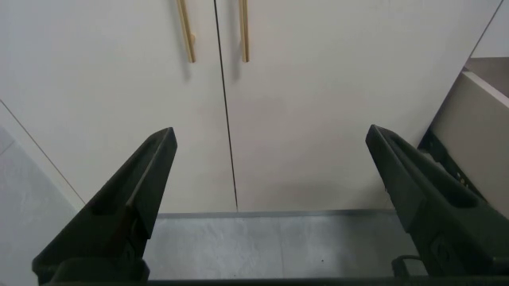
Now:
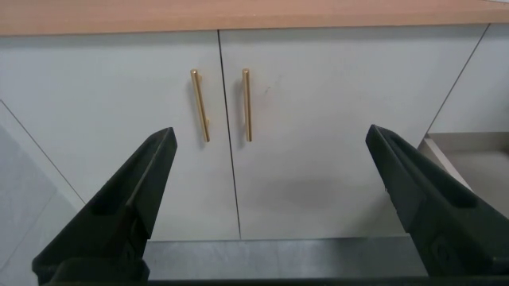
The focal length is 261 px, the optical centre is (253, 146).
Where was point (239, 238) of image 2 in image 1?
[236, 211]
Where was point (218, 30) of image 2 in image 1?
out of view
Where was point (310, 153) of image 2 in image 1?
[321, 89]
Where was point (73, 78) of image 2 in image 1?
out of view
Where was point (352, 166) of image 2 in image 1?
[371, 109]
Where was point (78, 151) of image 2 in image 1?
[35, 82]
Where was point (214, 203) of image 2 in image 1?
[205, 161]
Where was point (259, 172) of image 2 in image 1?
[258, 117]
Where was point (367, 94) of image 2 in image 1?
out of view
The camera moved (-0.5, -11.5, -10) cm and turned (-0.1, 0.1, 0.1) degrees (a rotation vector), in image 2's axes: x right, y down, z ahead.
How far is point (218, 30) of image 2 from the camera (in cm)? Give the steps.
In image 1: out of view, so can't triangulate
Depth ≈ 36.8 cm
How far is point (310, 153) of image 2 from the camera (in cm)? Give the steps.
In image 1: (321, 89)
Lens distortion: small
Corrected for the turn = (321, 89) rotated by (0.1, -0.1, -0.1) degrees = (320, 88)
Shift in y = 88 − 153 = -65 px
Pixels from centre = 88 − 146 = -58 px
Depth = (focal length × move down − pixels from centre × move ahead) ÷ shift = (261 × (-11.5) − (-58) × (-10)) ÷ (-65) = (-3001.5 − 580) ÷ (-65) = -3581.5 ÷ (-65) = 55.1 cm
